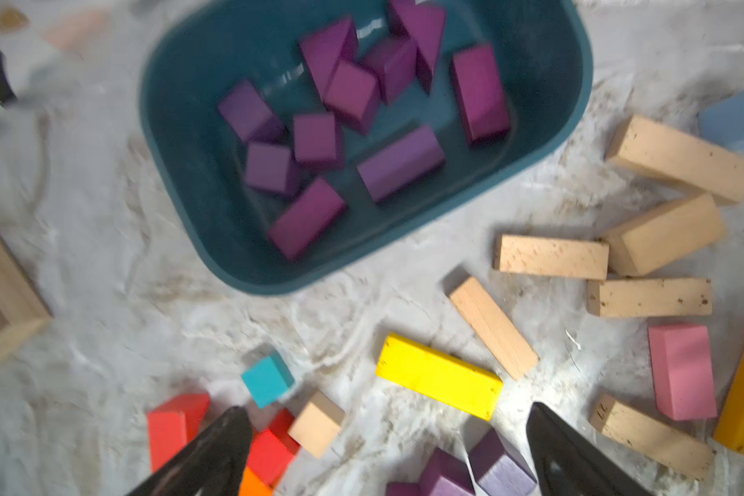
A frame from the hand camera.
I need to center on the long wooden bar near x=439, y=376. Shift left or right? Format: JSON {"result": "right"}
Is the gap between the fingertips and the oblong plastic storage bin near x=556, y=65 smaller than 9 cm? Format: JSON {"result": false}
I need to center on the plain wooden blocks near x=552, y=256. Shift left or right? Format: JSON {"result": "right"}
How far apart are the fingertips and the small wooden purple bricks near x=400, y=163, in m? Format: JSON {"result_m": 0.159}
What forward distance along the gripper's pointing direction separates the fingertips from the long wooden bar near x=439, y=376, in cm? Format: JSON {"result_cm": 8.8}
